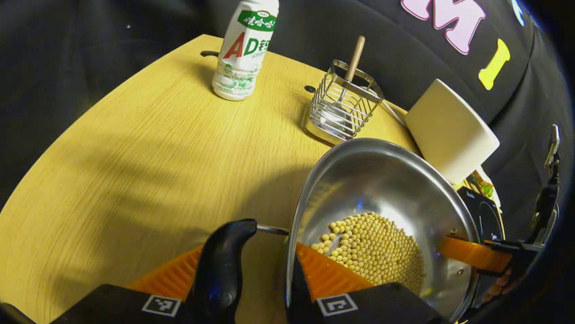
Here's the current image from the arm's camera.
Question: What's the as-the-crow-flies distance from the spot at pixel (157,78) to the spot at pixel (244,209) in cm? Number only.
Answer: 24.2

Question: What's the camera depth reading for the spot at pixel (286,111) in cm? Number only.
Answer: 32.1

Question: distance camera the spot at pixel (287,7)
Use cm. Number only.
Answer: 44.9

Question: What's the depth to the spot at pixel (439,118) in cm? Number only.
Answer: 39.0

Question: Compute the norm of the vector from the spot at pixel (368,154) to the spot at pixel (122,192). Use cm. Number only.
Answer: 22.7

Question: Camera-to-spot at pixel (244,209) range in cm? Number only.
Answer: 18.4

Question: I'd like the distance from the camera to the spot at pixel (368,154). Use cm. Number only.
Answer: 21.1

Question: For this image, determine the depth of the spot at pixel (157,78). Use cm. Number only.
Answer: 25.1

